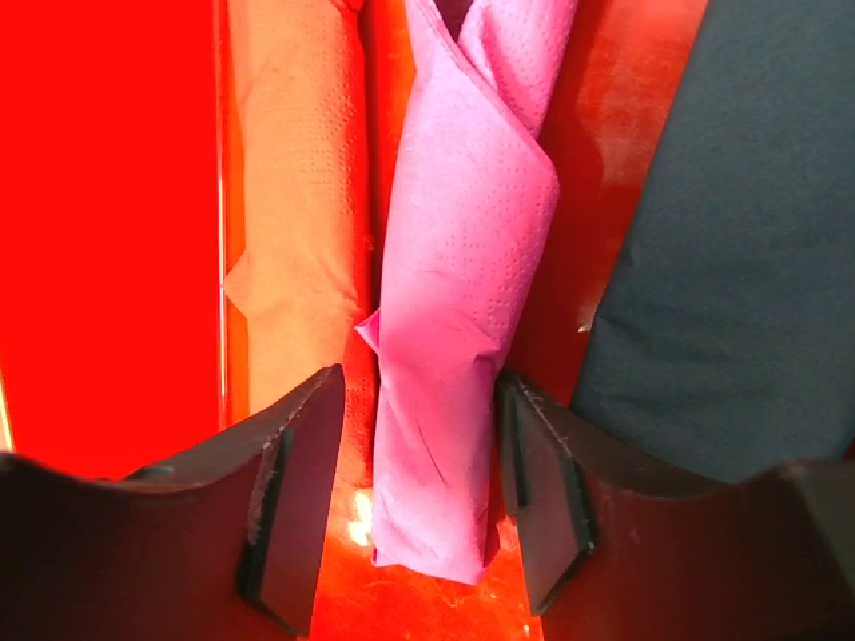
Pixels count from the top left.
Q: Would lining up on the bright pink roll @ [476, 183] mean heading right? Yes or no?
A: Yes.
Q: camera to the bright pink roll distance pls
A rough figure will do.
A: It's about 11 cm away.
